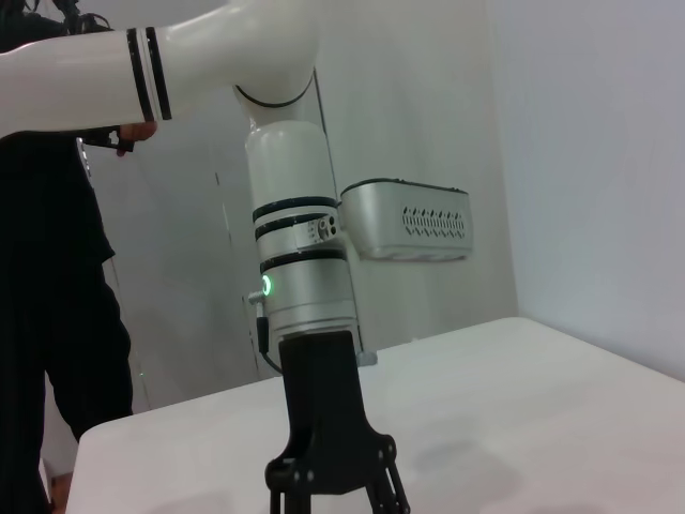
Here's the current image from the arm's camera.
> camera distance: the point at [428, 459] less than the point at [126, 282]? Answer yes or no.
Yes
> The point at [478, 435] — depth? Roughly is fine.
63 centimetres
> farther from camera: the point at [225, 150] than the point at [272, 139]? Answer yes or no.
Yes
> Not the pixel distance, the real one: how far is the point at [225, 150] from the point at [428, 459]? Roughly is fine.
148 centimetres
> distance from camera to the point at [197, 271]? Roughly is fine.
197 centimetres
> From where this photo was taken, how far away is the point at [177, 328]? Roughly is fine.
200 centimetres
